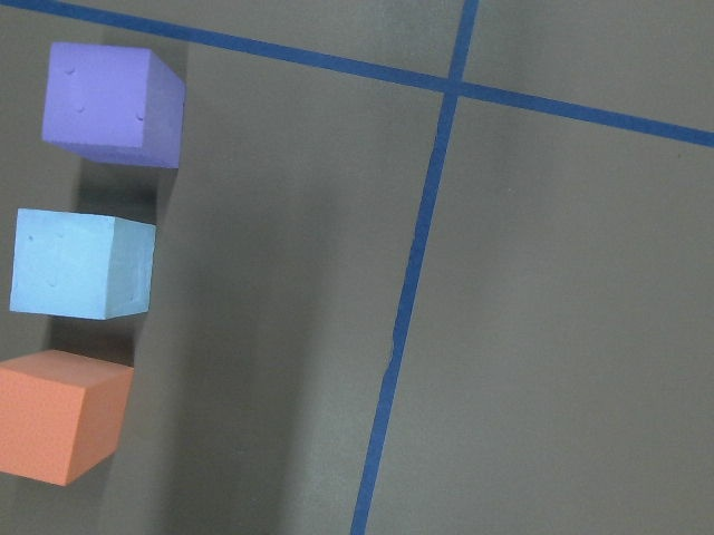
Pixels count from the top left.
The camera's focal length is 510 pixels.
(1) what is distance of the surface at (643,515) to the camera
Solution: I'd say 36.1 cm.
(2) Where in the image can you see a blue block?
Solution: (81,263)
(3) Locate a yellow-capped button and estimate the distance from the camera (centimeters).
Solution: I can't see the yellow-capped button here.
